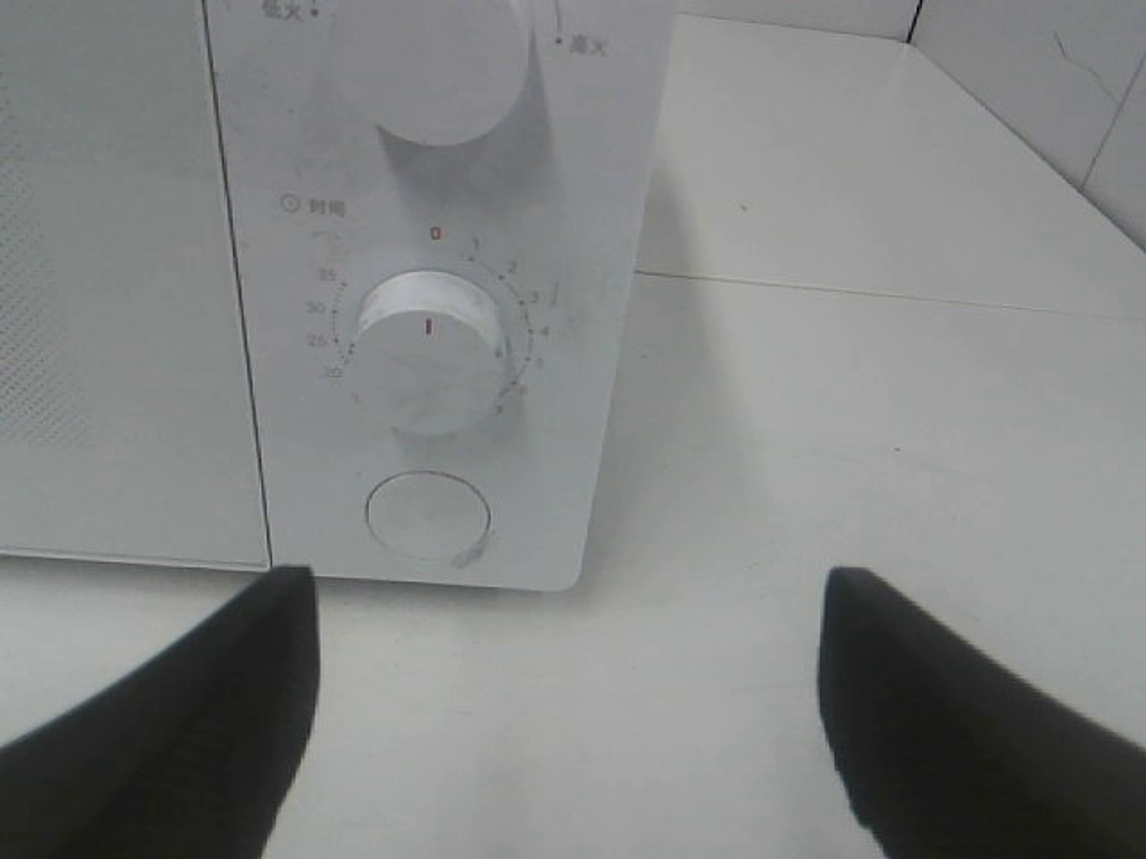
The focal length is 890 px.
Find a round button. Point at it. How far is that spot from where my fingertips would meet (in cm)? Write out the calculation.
Where the fingertips would meet: pixel (574, 626), depth ≈ 12.0 cm
Round button: pixel (423, 514), depth ≈ 26.3 cm
Ahead = object depth − fingertip depth = 26.3 − 12.0 = 14.3 cm
Right of the fingertips ≈ -4.4 cm
Down from the fingertips ≈ 0.4 cm
Distance = √(ahead² + right² + down²) = √(14.3² + (-4.4)² + 0.4²) = 15.0 cm
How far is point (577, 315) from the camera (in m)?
0.224
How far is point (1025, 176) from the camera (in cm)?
71.3
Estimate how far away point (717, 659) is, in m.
0.291
